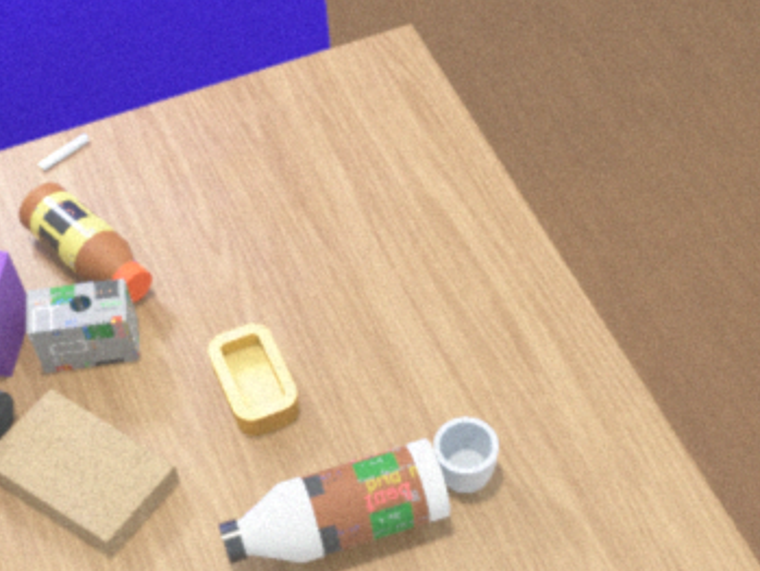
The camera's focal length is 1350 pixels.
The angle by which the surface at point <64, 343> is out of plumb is 0 deg.
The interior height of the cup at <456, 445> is 0.035 m.
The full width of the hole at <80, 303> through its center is 0.017 m.
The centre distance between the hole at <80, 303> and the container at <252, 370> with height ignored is 0.135 m.
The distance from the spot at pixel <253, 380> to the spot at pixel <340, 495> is 0.156 m.
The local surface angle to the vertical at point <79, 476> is 90 deg.
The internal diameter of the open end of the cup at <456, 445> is 0.040 m.
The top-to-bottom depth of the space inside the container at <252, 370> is 0.016 m.
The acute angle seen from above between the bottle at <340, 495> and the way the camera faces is 75 deg.
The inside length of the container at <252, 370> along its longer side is 0.066 m.
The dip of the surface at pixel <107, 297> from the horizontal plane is 0 deg.
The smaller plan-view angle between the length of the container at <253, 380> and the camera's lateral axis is 67 deg.
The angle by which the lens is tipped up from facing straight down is 37 deg.
